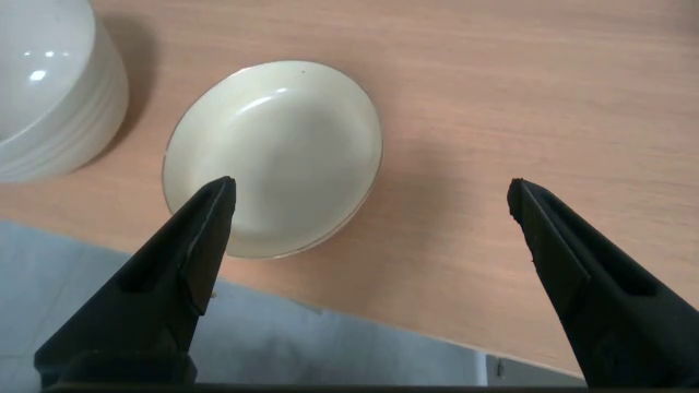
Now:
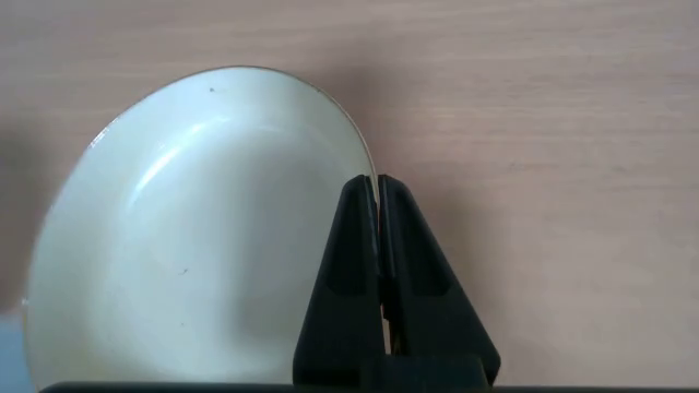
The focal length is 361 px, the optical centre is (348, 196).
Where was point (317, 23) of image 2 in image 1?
[335, 22]
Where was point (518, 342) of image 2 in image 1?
[460, 267]
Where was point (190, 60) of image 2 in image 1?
[224, 35]
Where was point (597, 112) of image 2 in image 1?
[537, 120]
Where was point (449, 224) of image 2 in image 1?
[421, 184]
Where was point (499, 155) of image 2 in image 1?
[464, 141]
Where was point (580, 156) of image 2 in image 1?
[520, 148]
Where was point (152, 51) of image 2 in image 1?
[189, 23]
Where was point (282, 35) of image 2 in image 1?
[305, 27]
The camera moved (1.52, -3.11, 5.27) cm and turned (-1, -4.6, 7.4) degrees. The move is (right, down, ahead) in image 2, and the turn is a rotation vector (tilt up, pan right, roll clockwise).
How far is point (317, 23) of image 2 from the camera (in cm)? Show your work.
Match in image 1: (335, 22)
Lens distortion: small
Corrected for the turn = (335, 22) rotated by (1, 4.6, -7.4) degrees = (341, 16)
Parallax in x = 341 - 317 = 24 px
Pixels from centre = 341 - 348 = -7 px
Depth = (focal length × move right - pixels from centre × move ahead) / parallax = (361 × 1.52 - (-7) × 5.27) / 24 = (548.72 - (-36.89)) / 24 = 585.61 / 24 = 24.4 cm
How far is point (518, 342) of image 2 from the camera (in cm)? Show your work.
Match in image 1: (460, 267)
Lens distortion: small
Corrected for the turn = (460, 267) rotated by (1, 4.6, -7.4) degrees = (500, 245)
Parallax in y = 245 - 342 = -97 px
Pixels from centre = 245 - 196 = 49 px
Depth = (focal length × move down - pixels from centre × move ahead) / parallax = (361 × (-3.11) - 49 × 5.27) / (-97) = (-1122.71 - 258.23) / (-97) = -1380.94 / (-97) = 14.2 cm
